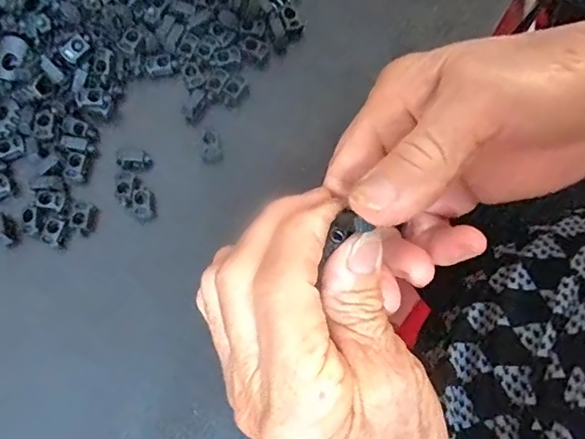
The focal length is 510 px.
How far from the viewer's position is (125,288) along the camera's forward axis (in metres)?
0.251

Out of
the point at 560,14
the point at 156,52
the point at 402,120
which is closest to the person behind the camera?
the point at 402,120

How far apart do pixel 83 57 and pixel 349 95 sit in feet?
0.449

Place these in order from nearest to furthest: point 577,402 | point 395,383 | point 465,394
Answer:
point 395,383 → point 577,402 → point 465,394

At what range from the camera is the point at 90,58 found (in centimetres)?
25.3

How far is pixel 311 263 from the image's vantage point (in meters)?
0.168

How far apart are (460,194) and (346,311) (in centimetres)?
8.2

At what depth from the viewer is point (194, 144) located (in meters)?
0.263

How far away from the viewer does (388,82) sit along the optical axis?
19.5cm

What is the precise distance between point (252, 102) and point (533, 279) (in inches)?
7.48

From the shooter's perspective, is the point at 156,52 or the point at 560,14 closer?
the point at 156,52

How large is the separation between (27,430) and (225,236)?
0.414ft

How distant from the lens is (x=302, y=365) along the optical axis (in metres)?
0.154

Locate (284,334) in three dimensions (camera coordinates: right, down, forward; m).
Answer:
(-0.003, 0.035, 0.157)

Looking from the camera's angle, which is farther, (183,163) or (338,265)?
(183,163)

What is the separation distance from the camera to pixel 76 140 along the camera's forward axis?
0.249 meters

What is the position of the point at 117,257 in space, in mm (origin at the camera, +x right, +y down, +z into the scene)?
(-88, 19, 254)

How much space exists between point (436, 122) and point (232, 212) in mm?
123

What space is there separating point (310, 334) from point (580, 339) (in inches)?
6.66

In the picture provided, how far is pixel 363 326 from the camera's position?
6.96 inches

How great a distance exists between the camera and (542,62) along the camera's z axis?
0.553 ft

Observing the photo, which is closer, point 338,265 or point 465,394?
point 338,265

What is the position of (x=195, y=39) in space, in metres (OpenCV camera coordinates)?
(-0.050, -0.093, 0.265)
